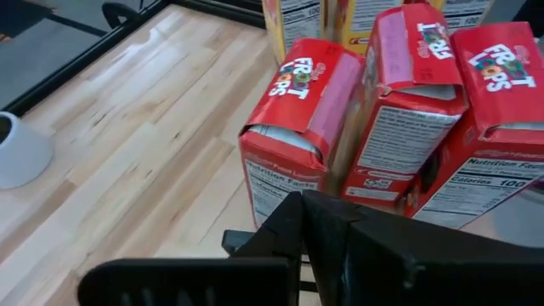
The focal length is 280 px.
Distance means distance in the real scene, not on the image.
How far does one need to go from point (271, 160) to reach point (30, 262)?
0.435 m

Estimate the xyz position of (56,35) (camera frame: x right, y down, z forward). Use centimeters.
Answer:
(-152.3, -83.9, 190.1)

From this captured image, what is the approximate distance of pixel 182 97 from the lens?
0.551 m

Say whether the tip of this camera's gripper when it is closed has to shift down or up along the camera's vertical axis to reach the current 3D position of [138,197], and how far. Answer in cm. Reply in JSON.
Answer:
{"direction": "down", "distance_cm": 4.7}

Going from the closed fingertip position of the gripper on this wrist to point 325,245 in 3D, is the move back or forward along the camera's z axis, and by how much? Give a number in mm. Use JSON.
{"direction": "back", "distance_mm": 45}

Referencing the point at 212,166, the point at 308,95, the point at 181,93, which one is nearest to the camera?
the point at 308,95

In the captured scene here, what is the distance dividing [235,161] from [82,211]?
0.245 m

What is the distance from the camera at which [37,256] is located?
38.1 cm

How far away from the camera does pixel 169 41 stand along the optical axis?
2.155 feet

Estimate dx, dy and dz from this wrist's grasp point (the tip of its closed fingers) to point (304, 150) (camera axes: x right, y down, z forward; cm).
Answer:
(0.5, -2.1, 2.6)

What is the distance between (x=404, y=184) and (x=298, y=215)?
12.0 centimetres

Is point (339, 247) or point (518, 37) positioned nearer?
point (339, 247)

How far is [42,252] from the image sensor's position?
1.258 ft

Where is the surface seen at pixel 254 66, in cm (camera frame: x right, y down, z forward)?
(-4.2, -18.9, 58.6)

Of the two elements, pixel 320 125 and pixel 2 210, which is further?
pixel 2 210

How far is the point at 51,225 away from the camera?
40.5 cm

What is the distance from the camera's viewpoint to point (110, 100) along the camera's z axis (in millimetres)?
551

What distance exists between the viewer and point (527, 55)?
13.0 centimetres

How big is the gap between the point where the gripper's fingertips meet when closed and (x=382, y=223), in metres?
0.049

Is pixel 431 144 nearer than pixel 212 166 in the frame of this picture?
Yes

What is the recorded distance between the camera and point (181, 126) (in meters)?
0.509

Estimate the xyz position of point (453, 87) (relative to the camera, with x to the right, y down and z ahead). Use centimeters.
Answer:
(8.4, -3.2, 12.7)

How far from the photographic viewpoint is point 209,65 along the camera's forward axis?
1.963 feet

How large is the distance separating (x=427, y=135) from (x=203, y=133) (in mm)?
416

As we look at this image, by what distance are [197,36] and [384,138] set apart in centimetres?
63.1

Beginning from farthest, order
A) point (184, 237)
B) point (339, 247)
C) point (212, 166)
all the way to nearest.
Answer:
point (212, 166) > point (184, 237) > point (339, 247)

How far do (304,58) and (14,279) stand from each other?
47.2 cm
